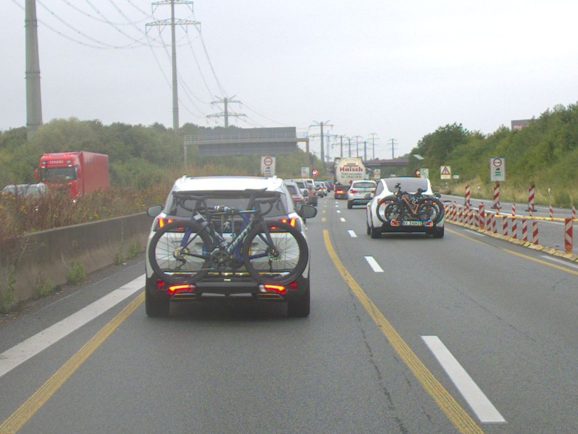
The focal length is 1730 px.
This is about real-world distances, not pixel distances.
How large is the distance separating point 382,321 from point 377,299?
10.8ft

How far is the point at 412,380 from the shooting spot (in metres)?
13.4

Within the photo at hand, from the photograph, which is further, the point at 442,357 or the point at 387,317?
the point at 387,317

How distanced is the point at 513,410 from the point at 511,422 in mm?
645

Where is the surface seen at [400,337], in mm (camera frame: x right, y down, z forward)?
(1085, 1168, 16815)

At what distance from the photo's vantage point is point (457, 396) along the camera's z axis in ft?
40.1

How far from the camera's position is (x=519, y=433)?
1049 centimetres

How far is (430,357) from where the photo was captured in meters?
15.0

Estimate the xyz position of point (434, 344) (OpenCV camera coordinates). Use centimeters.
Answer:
(135, 117, 1606)

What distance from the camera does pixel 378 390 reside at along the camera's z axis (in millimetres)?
12741

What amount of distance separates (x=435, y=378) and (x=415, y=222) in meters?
29.9

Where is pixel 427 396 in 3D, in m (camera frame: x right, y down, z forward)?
(0.98, 1.26, 12.17)

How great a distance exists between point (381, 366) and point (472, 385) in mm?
1444

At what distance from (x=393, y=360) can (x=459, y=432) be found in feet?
13.2

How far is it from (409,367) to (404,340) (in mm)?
2420

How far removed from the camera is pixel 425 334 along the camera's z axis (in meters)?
17.1

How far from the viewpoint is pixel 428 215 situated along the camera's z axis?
4412 cm

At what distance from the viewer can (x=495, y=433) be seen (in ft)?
34.7

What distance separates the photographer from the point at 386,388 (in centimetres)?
1248
